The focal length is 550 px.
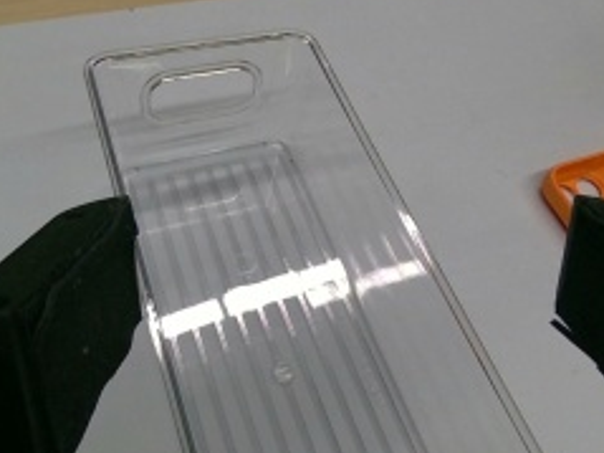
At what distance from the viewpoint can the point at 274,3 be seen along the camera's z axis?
0.37 m

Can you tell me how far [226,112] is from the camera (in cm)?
27.6

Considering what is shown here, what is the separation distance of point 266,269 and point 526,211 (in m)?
0.15

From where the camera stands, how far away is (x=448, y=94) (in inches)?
13.76

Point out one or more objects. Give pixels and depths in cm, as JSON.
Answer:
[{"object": "tray", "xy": [286, 342], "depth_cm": 24.6}]

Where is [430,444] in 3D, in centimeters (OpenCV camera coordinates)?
(5.5, 9.2, 23.1)

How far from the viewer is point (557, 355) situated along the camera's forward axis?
0.26m

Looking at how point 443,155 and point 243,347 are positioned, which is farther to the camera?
point 443,155

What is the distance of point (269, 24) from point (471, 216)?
181 millimetres

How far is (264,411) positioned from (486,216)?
0.16m

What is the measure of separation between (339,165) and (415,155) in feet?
0.16

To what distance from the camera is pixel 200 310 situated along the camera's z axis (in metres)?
0.25

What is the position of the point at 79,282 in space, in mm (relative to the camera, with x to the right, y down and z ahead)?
(-30, 7, 74)

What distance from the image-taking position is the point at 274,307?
0.25 metres

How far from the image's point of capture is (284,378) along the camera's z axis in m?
0.24

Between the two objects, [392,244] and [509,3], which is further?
[509,3]

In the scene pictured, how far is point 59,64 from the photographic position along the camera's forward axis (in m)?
0.32

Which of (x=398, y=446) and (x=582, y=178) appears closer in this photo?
(x=398, y=446)
